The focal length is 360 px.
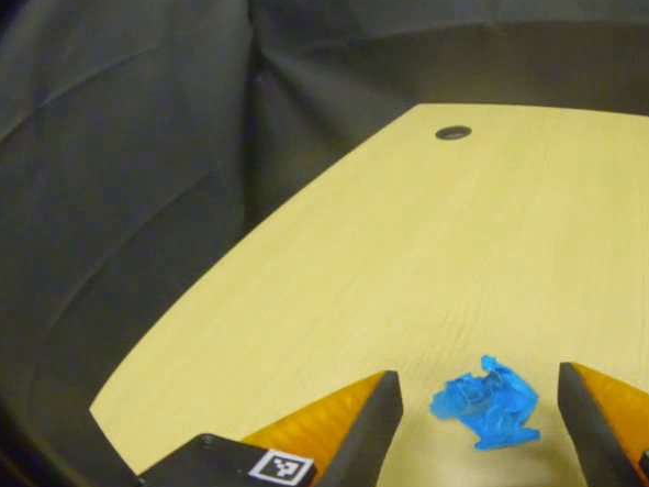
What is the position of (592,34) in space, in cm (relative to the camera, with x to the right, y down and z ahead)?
(34.9, -35.5, 31.2)

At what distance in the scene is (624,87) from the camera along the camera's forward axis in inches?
13.13

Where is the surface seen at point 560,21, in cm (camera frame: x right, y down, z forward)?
(30.4, -37.9, 33.0)

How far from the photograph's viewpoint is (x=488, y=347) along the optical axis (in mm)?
210

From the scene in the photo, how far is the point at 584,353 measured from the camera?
172 mm

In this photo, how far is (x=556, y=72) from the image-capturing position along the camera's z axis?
0.396 metres

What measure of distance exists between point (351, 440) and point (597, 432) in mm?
75

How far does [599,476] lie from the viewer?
0.193 ft

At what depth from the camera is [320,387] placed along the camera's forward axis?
0.238 m

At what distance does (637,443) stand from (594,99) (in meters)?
0.568

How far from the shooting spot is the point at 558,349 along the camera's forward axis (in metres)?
0.184

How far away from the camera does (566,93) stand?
1.347 ft
